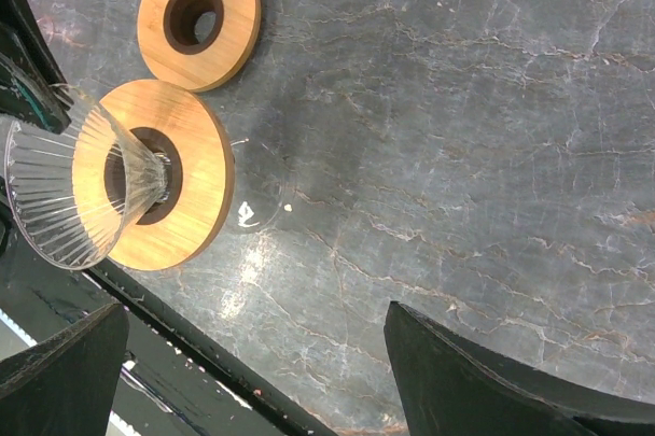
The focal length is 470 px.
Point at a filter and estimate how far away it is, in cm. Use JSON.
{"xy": [83, 172], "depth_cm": 30.9}
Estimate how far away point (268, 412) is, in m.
0.445
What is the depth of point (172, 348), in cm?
47.7
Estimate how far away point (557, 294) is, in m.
0.334
